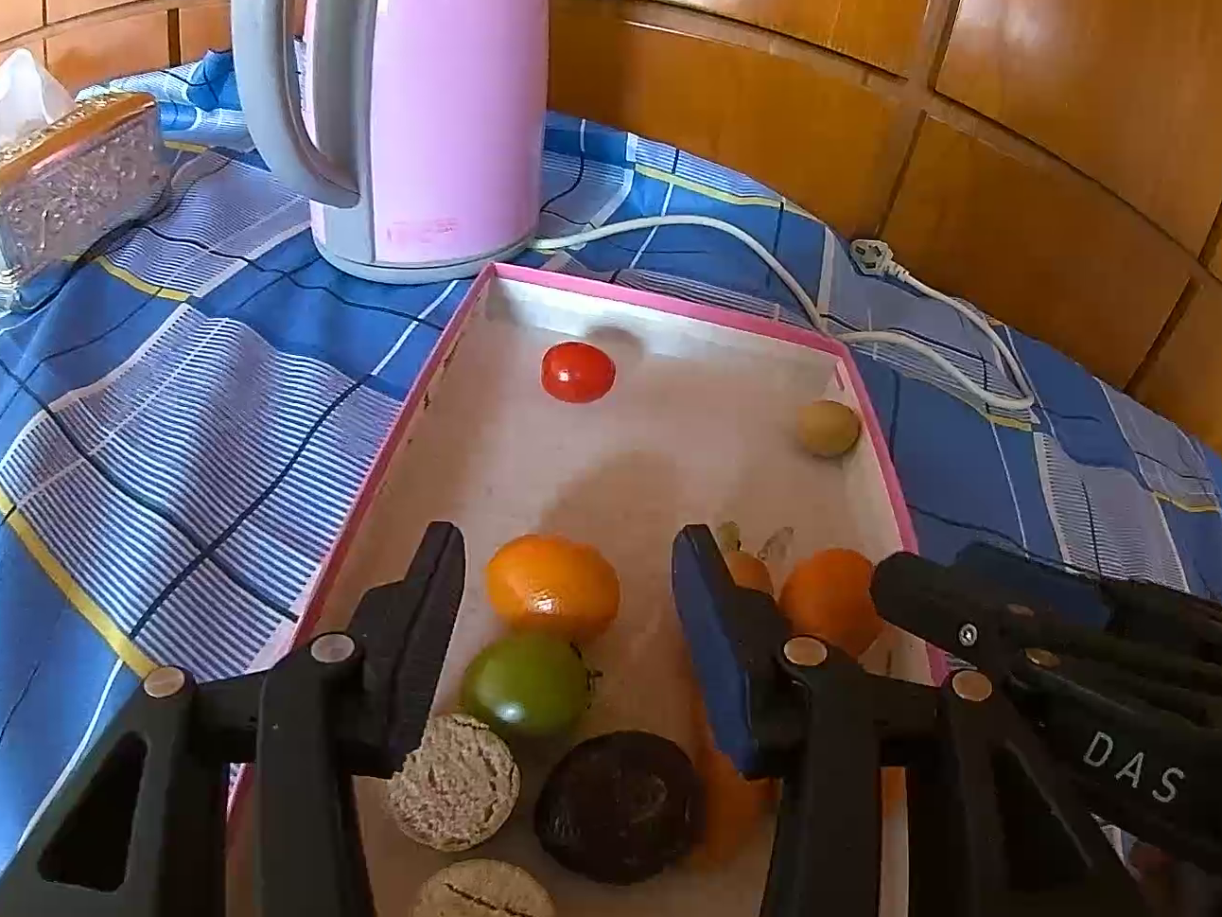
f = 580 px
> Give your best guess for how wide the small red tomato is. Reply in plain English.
Side to side, the width of the small red tomato is about 3.1 cm.
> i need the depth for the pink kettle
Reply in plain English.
Looking through the camera, the pink kettle is about 25.4 cm away.
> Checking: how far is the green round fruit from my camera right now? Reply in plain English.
The camera is separated from the green round fruit by 12.9 cm.
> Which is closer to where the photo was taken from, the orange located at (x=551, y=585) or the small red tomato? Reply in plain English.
Weighing the orange located at (x=551, y=585) against the small red tomato for camera distance, the nearer is the orange.
